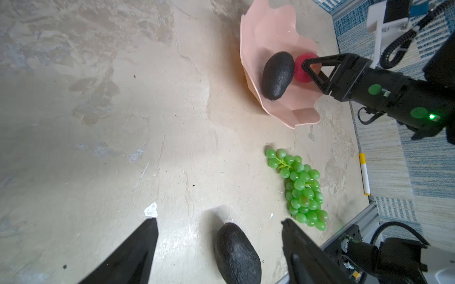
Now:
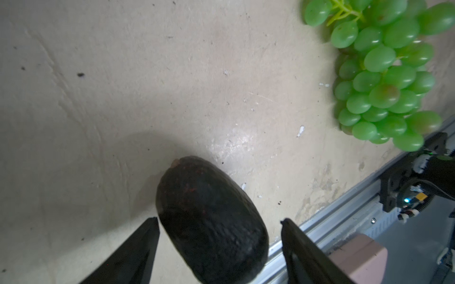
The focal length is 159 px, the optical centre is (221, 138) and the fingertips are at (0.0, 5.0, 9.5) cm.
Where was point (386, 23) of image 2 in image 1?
[298, 171]
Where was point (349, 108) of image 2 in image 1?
[292, 205]
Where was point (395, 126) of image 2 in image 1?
[312, 216]
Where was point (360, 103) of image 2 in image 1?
[296, 203]
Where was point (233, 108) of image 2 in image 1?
[242, 201]
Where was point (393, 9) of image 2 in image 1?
[300, 167]
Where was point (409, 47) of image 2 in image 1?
[309, 181]
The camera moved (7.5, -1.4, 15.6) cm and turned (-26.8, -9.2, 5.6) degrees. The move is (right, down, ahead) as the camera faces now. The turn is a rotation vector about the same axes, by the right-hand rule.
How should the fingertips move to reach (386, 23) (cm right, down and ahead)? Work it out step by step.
Match in image 1: (298, 171)
Lens distortion: small, but non-square pixels can throw off triangulation
Depth by eye ≈ 12.0 cm
Right of the camera ≈ 12.5 cm
Down from the camera ≈ -8.1 cm
Offset = (right, down, depth) - fingertips = (12.5, -8.1, 12.0) - (0.0, 5.0, 9.5) = (12.5, -13.1, 2.5) cm
Between the fingers? no
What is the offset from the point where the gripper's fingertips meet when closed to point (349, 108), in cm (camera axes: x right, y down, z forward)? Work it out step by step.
Match in image 1: (292, 205)
Lens distortion: small
Corrected for the turn = (292, 205) rotated by (26.8, 9.2, -5.6) degrees = (322, 121)
Shift in x = 322 - 349 = -27 px
Pixels from centre = 322 - 221 = 101 px
Depth = (focal length * move right - pixels from centre * move ahead) / shift = (159 * 7.5 - 101 * 15.6) / (-27) = (1192.5 - 1575.6) / (-27) = -383.1 / (-27) = 14.2 cm
Right of the camera ≈ 11.5 cm
Down from the camera ≈ -2.6 cm
Offset = (right, down, depth) - fingertips = (11.5, -2.6, 14.2) - (0.0, 5.0, 9.5) = (11.5, -7.6, 4.7) cm
Between the fingers? no
